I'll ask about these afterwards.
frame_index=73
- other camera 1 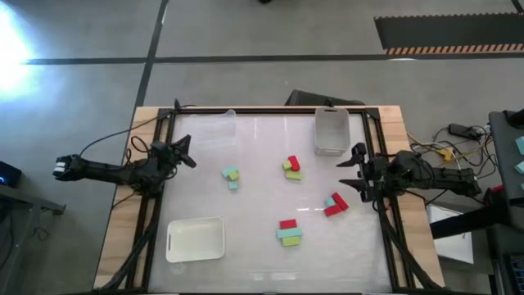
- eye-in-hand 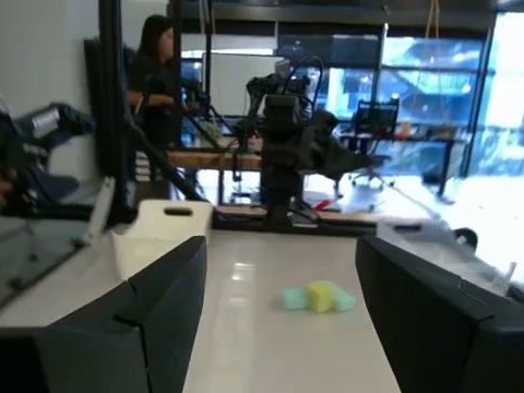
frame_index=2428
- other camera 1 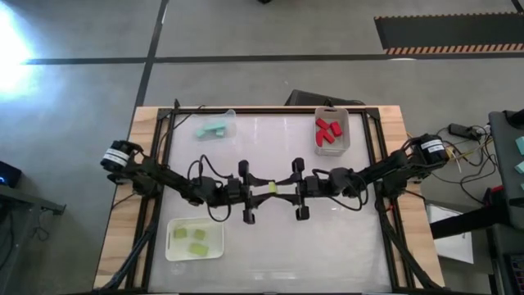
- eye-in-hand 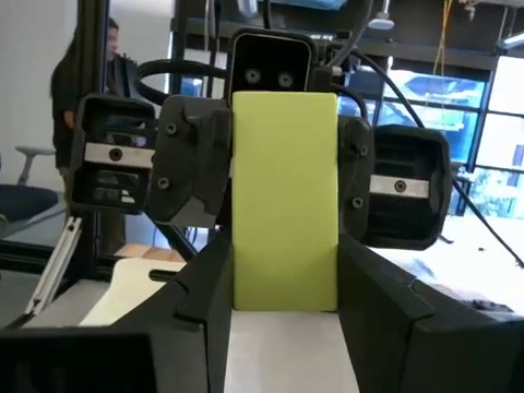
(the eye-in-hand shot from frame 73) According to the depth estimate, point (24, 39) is 10 feet from the camera.
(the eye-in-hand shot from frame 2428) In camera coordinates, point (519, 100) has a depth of 13 feet.
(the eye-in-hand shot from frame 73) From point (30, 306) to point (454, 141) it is 15 feet.
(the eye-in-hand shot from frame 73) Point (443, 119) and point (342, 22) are 6 feet apart.
